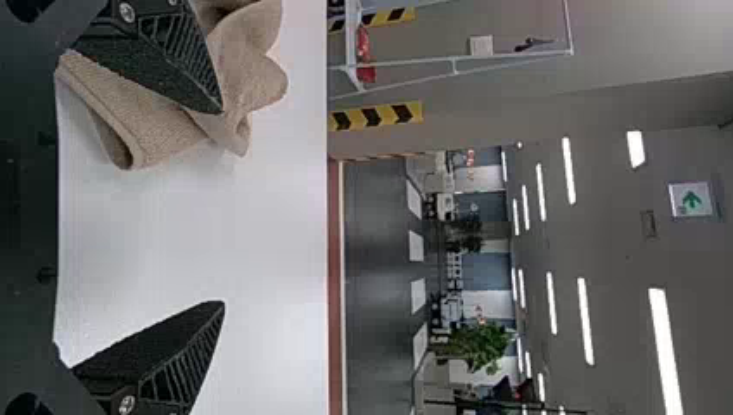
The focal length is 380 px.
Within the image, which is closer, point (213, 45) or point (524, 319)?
point (213, 45)

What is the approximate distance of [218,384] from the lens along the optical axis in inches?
12.53

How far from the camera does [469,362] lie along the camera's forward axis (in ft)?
27.39

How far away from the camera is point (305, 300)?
491mm

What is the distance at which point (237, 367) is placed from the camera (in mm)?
345

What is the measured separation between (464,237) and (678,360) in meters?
8.99

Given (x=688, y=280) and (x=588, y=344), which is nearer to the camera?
(x=688, y=280)

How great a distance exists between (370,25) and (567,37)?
1.15 m

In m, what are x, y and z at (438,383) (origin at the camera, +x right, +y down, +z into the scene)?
(1.400, 3.756, 7.921)

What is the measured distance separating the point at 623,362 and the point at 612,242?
1.41m

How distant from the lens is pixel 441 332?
9.23 meters

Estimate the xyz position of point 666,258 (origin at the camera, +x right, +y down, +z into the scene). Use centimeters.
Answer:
(260.9, 46.7, 329.6)

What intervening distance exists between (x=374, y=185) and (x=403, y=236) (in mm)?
1915

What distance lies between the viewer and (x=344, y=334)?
9.863 ft

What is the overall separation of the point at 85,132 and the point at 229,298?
180mm

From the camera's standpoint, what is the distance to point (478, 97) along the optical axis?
2117mm

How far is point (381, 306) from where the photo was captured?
13.943ft

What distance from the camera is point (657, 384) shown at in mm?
3590

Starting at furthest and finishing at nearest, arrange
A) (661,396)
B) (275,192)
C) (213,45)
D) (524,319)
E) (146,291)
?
(524,319) → (661,396) → (275,192) → (213,45) → (146,291)

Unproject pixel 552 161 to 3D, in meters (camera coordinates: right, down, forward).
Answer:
(3.580, -0.879, 7.429)

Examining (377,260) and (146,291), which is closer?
(146,291)

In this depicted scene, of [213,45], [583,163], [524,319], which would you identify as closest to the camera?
[213,45]

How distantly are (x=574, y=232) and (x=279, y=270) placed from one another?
674.1cm
